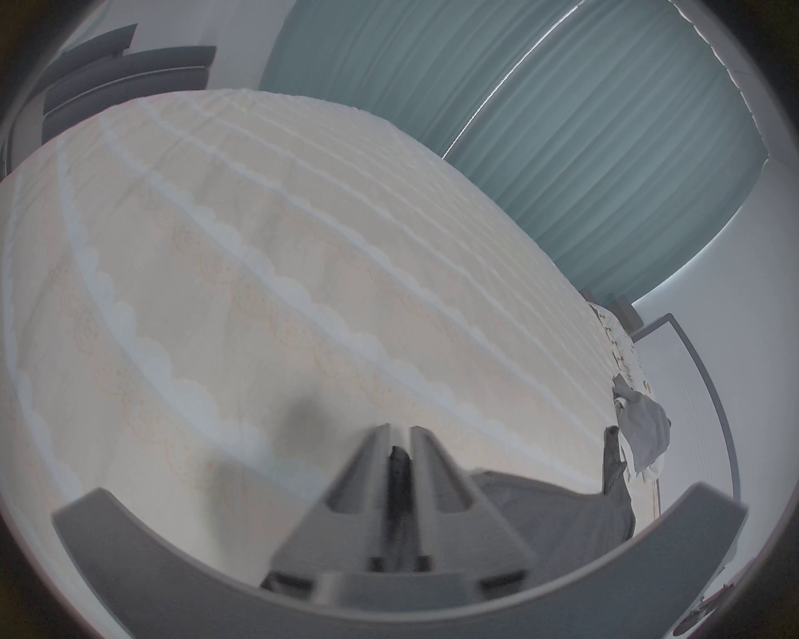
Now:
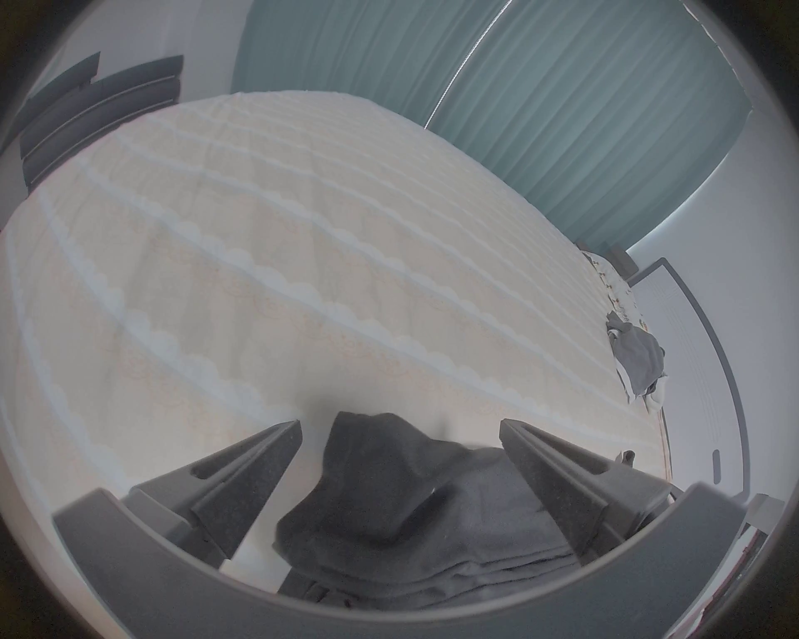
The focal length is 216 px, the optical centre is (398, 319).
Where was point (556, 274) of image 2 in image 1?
[568, 336]
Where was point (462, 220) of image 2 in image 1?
[473, 268]
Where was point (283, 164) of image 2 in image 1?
[247, 171]
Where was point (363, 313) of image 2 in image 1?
[284, 441]
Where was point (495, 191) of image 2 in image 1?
[508, 232]
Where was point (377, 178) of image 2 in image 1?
[371, 202]
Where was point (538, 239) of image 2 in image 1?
[551, 291]
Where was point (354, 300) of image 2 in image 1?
[272, 416]
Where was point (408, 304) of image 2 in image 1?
[368, 421]
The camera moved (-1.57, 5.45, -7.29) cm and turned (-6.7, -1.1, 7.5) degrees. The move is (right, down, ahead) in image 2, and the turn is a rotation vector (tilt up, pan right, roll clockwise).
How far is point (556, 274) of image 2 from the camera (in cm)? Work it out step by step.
Match in image 1: (568, 336)
Lens distortion: too large to triangulate
Depth by eye ~ 46.4 cm
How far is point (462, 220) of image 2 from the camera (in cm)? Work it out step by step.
Match in image 1: (473, 268)
Lens distortion: too large to triangulate
Depth by eye ~ 33.7 cm
